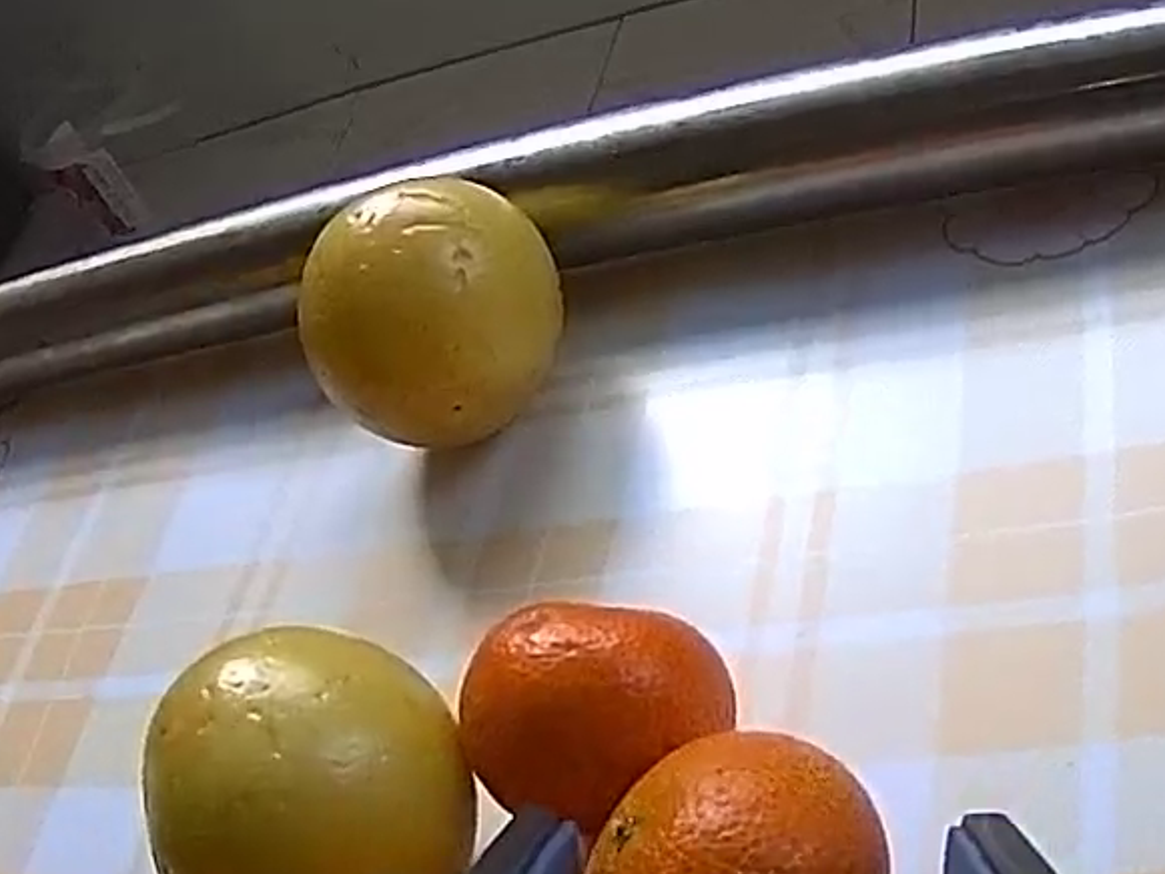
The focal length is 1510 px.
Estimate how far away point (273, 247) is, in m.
0.301
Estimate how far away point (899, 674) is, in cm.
20.2
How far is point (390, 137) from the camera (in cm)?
141.3
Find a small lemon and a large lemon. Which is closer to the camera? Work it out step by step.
Small lemon: at (434, 291), depth: about 24.3 cm
Large lemon: at (299, 770), depth: about 17.5 cm
Compare the depths: 17.5 < 24.3
Answer: large lemon
